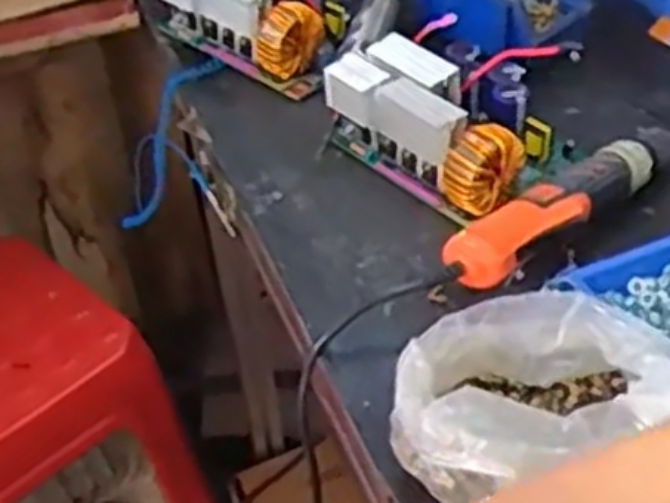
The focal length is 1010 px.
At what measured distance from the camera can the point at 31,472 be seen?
103.2 centimetres

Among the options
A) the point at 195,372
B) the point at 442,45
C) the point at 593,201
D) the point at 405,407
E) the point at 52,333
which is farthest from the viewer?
the point at 195,372

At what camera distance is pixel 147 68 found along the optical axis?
3.856 feet

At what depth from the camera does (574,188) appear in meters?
0.733

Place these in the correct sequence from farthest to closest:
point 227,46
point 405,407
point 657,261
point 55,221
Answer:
1. point 55,221
2. point 227,46
3. point 657,261
4. point 405,407

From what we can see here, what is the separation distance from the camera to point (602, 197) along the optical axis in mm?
755

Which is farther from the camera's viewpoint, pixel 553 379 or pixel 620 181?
pixel 620 181

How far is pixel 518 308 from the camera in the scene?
59.7 cm

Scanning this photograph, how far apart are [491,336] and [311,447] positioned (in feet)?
2.518

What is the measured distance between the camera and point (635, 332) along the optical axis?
557 millimetres

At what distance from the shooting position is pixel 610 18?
956 mm

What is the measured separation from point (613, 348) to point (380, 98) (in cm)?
32.3

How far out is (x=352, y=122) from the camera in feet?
2.721

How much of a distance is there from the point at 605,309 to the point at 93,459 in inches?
27.04

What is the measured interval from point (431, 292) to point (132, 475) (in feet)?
1.899

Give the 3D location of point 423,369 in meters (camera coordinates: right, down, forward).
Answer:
(0.049, 0.065, 0.562)

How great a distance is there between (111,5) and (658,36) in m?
0.562

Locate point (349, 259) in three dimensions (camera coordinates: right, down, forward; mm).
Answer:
(11, 6, 752)

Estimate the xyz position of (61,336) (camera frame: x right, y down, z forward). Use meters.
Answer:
(-0.293, 0.091, 1.087)

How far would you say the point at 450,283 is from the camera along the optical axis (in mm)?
698

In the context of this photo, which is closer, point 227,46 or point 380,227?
point 380,227

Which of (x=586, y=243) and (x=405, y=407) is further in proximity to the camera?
(x=586, y=243)

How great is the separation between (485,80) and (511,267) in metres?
0.192
